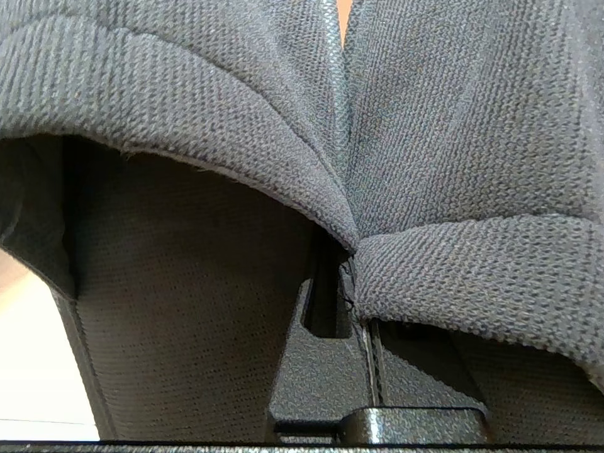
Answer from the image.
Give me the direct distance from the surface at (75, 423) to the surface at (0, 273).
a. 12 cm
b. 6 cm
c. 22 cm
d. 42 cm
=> d. 42 cm
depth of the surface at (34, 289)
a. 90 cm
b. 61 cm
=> a. 90 cm
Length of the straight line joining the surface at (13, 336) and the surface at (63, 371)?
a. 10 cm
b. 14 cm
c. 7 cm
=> b. 14 cm
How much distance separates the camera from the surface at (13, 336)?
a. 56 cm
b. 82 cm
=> b. 82 cm
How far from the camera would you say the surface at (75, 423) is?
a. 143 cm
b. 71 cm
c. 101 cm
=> b. 71 cm
